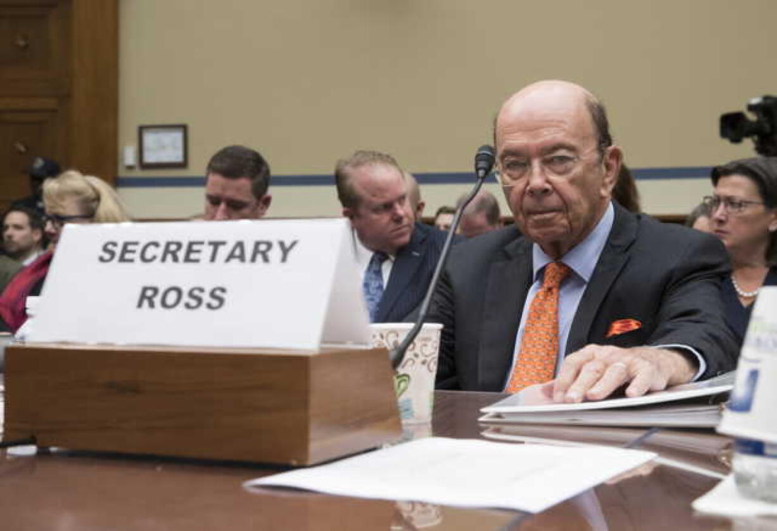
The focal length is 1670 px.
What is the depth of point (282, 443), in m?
1.335
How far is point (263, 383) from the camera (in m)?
1.337
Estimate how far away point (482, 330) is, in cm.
233.5
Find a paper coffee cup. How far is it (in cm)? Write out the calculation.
Pixel: (412, 367)
Opposite edges: (403, 323), (423, 421)
Apparent size = √((423 − 403)² + (421 − 323)²) = 100 px
True size ≈ 9.7 cm
Depth = focal length × true size ÷ apparent size = 1670 × 9.7 ÷ 100 = 162.0 cm
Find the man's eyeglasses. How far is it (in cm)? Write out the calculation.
Pixel: (546, 164)
Opposite edges: (497, 172), (595, 148)
Apparent size = √((595 − 497)² + (172 − 148)²) = 101 px
True size ≈ 14.5 cm
Depth = focal length × true size ÷ apparent size = 1670 × 14.5 ÷ 101 = 239.8 cm
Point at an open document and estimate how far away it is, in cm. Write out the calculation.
Pixel: (466, 472)
Opposite edges: (246, 485), (653, 456)
Apparent size = √((653 − 246)² + (485 − 456)²) = 408 px
True size ≈ 31.9 cm
Depth = focal length × true size ÷ apparent size = 1670 × 31.9 ÷ 408 = 130.6 cm
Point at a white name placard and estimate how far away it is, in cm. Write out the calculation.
Pixel: (205, 286)
Opposite edges: (44, 286), (360, 283)
Apparent size = √((360 − 44)² + (286 − 283)²) = 316 px
True size ≈ 26.9 cm
Depth = focal length × true size ÷ apparent size = 1670 × 26.9 ÷ 316 = 142.2 cm
